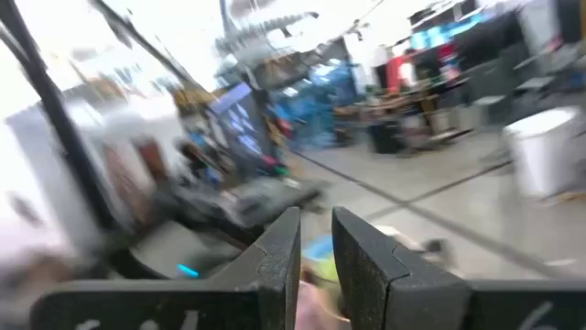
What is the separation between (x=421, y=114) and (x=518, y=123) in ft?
7.158

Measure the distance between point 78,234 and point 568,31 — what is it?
6425mm

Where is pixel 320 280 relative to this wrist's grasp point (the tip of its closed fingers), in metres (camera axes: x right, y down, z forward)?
(0.036, 0.158, 0.352)

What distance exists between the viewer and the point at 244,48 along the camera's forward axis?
4.581 m

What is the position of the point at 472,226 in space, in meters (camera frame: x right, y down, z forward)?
(1.474, 0.480, 2.379)

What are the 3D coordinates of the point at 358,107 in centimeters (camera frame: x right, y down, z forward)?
(134.3, -117.9, 582.6)

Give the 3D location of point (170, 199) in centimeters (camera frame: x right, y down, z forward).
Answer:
(-22.8, 6.1, 56.4)

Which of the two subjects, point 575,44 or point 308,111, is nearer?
point 575,44

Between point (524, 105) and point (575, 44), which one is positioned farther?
point (524, 105)

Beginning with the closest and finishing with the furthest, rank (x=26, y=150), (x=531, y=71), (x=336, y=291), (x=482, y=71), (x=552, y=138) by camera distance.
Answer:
(x=336, y=291)
(x=552, y=138)
(x=482, y=71)
(x=531, y=71)
(x=26, y=150)

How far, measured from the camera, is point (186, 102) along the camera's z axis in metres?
5.407

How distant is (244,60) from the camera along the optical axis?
4.603 meters

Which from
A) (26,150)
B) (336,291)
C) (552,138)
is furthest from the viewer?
(26,150)

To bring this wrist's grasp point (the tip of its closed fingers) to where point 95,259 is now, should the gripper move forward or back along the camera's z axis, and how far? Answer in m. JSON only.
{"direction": "forward", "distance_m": 0.356}

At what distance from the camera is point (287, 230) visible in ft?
0.276

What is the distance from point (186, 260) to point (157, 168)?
4.368 m

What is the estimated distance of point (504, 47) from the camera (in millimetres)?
4001

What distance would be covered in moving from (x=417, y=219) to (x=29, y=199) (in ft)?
16.865

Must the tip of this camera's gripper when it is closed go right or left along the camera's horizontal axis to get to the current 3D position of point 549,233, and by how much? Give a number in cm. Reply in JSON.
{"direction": "right", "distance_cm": 178.5}

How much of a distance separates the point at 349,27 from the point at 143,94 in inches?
152.59

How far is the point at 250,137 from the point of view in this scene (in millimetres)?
1322

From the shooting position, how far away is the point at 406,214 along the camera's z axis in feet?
9.584

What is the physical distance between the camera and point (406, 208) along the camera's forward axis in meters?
3.061

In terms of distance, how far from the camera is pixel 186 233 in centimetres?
148.9

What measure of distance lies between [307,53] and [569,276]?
511.7cm

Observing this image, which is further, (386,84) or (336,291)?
(386,84)

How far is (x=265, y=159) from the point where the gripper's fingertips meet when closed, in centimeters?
117.6
